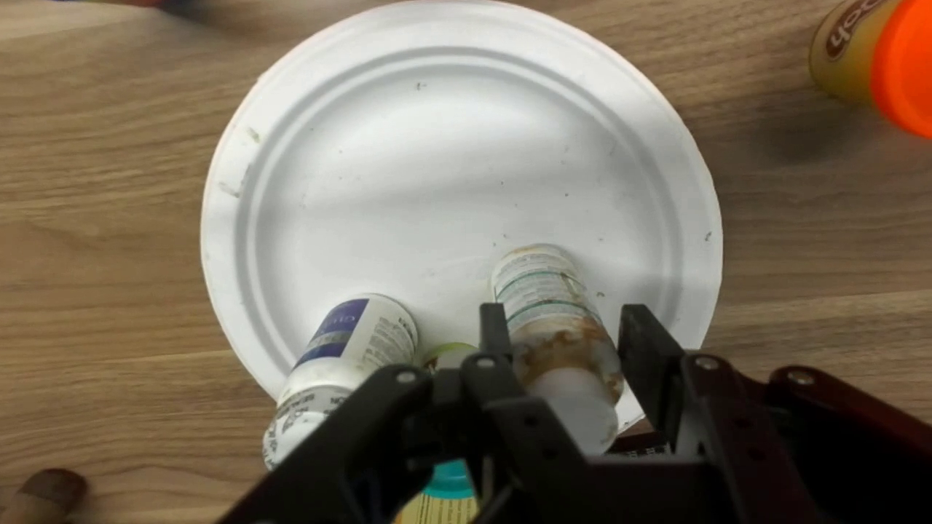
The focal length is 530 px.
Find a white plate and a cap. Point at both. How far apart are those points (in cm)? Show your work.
White plate: pixel (451, 135), depth ≈ 22.0 cm
Cap: pixel (571, 388), depth ≈ 14.5 cm
Offset across the image ≈ 9.4 cm
Depth offset = 22.0 - 14.5 = 7.5 cm
Total distance = √(offset across the image² + depth offset²) = √(9.4² + 7.5²) = 12.0 cm
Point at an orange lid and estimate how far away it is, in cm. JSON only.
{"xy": [901, 73], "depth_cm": 15.4}
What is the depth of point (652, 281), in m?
0.23
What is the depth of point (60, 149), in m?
0.23
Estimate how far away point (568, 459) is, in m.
0.09
